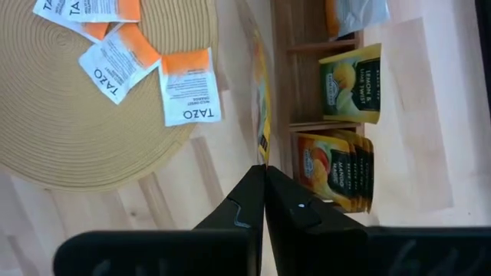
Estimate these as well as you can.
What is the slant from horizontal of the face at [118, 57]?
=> 2°.
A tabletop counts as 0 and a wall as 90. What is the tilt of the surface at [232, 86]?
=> 0°.
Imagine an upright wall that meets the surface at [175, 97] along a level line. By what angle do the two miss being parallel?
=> 84°.
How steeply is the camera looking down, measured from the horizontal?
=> 80°.
